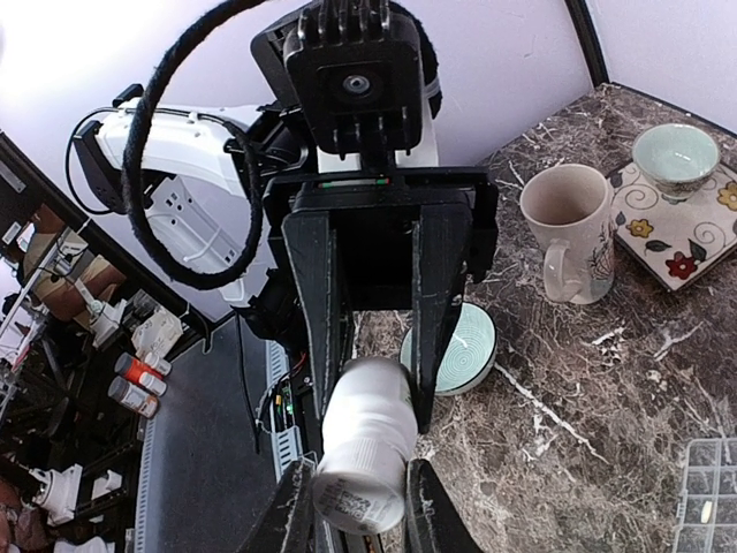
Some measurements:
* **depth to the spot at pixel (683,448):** 247 mm
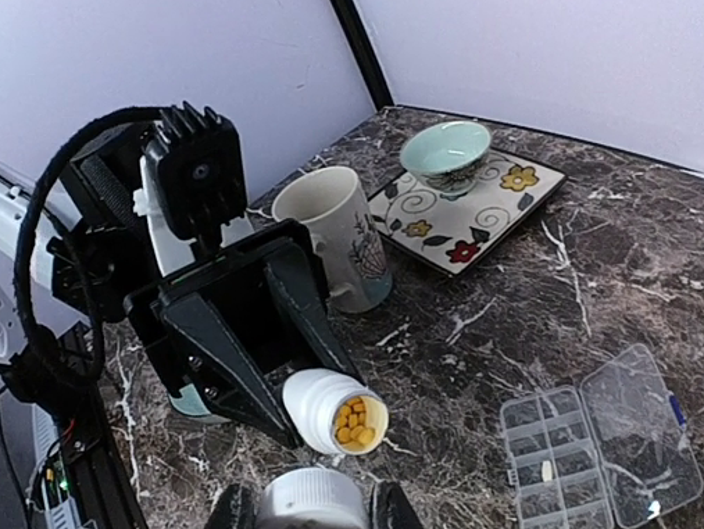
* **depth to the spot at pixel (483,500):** 322 mm
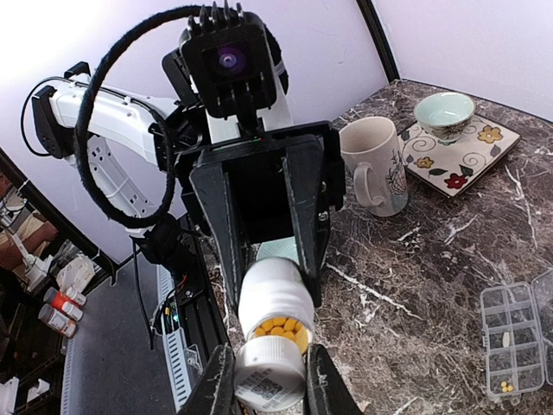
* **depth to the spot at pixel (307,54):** 701 mm
